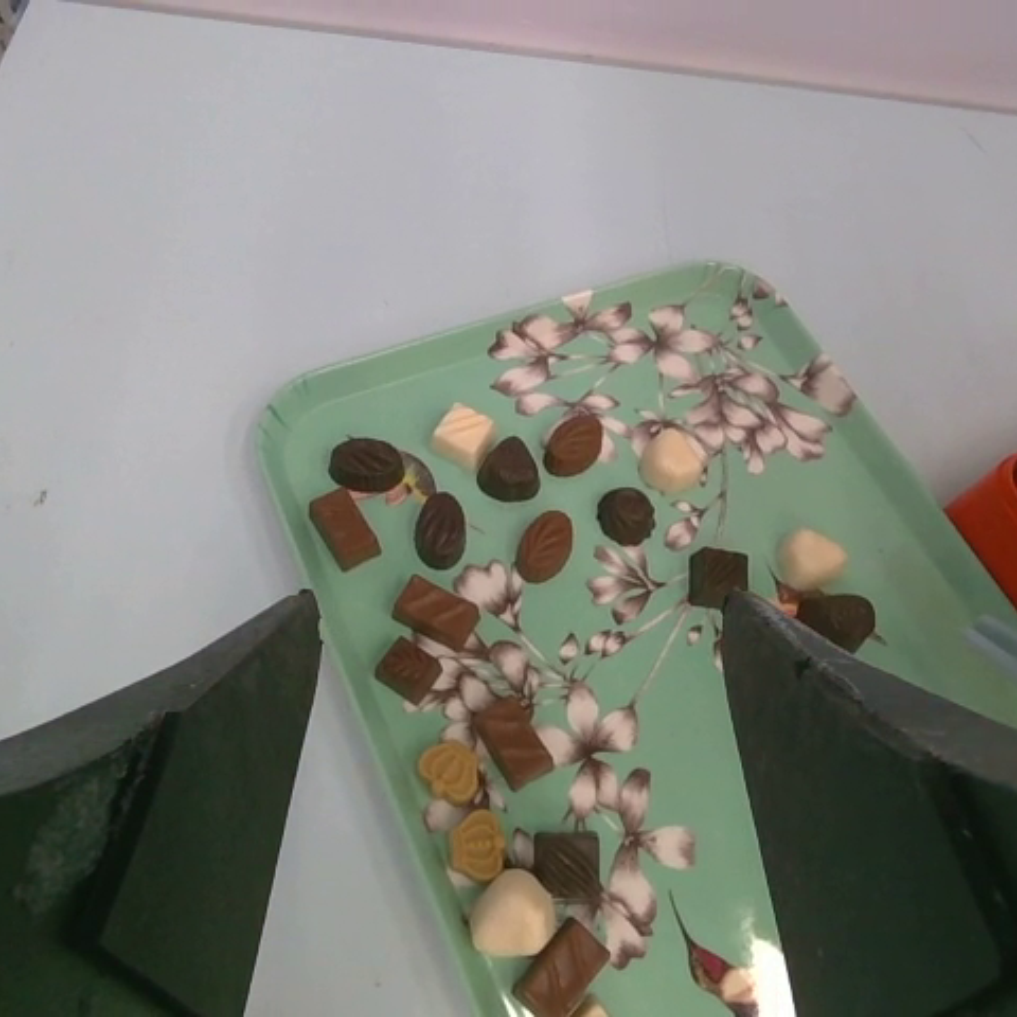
The 3D distance between the dark heart-shaped chocolate near (x=509, y=475) and the flowery green tray near (x=698, y=348) comes to 14.9 cm.
From the image, the width of the dark heart-shaped chocolate near (x=509, y=475) is estimated at 2.8 cm.
When the flowery green tray and the dark heart-shaped chocolate near (x=509, y=475) are compared by camera distance, the farther is the flowery green tray.
